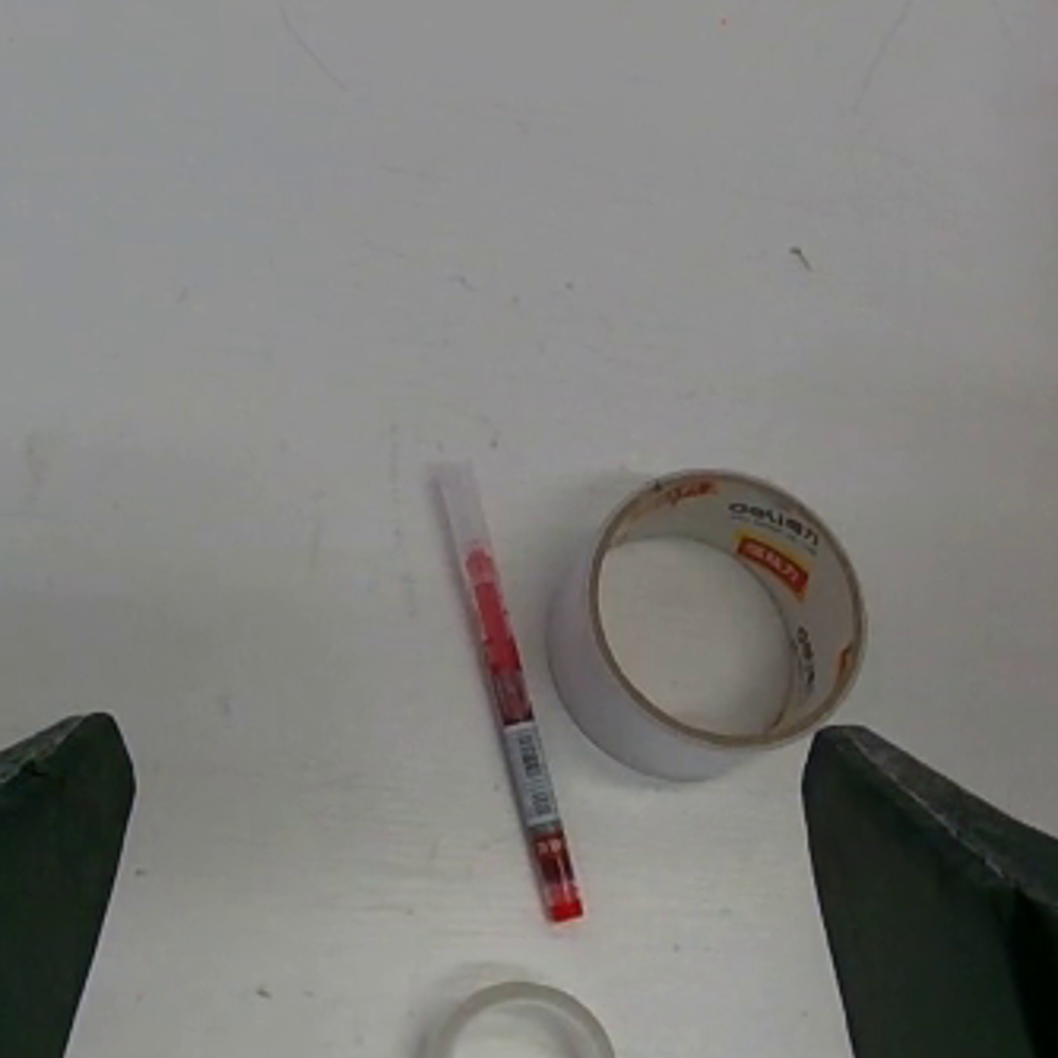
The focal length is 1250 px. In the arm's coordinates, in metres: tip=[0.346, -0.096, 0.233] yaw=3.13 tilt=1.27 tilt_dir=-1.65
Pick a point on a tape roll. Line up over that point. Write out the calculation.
Tape roll: pixel (764, 527)
Spot straight below the gripper: (317, 945)
Error right in the image ≈ 0.125 m
Error up in the image ≈ 0.123 m
Image right, in the arm's axes = (cos(yaw), sin(yaw)) = (cos(3.13), sin(3.13)) = (-1.000, 0.012)
Image up, in the arm's axes = (-sin(yaw), cos(yaw)) = (-0.012, -1.000)
Move = error right × image right + error up × image up = 0.125 × (-1.000, 0.012) + 0.123 × (-0.012, -1.000) = (-0.126, -0.121) m
Goal = tip + move = (0.346, -0.096) + (-0.126, -0.121) = (0.220, -0.217) m
Distance to move = √((-0.126)² + (-0.121)²) = 0.175 m
Lined up before the move (within 0.02 m)? 0.175 ≥ 0.02, so no
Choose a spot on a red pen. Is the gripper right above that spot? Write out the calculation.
Red pen: pixel (454, 479)
Spot straight below the gripper: (317, 945)
Error right in the image ≈ 0.032 m
Error up in the image ≈ 0.143 m
Image right, in the arm's axes = (cos(yaw), sin(yaw)) = (cos(3.13), sin(3.13)) = (-1.000, 0.012)
Image up, in the arm's axes = (-sin(yaw), cos(yaw)) = (-0.012, -1.000)
Move = error right × image right + error up × image up = 0.032 × (-1.000, 0.012) + 0.143 × (-0.012, -1.000) = (-0.034, -0.143) m
Goal = tip + move = (0.346, -0.096) + (-0.034, -0.143) = (0.312, -0.239) m
Distance to move = √((-0.034)² + (-0.143)²) = 0.147 m
Lined up (within 0.02 m)? 0.147 ≥ 0.02, so no
